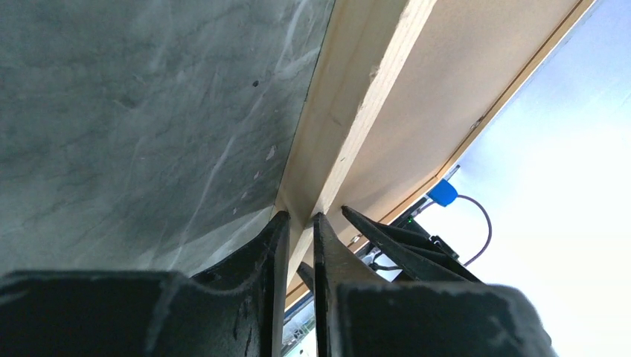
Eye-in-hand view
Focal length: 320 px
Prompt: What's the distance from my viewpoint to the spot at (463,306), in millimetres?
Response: 32 mm.

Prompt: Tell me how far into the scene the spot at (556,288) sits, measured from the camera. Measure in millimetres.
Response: 776 mm.

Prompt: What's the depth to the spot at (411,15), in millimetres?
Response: 80 mm.

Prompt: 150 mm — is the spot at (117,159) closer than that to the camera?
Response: Yes.

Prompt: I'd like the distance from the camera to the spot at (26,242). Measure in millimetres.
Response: 71 mm.

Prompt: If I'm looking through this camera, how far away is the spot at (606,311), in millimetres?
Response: 720 mm.

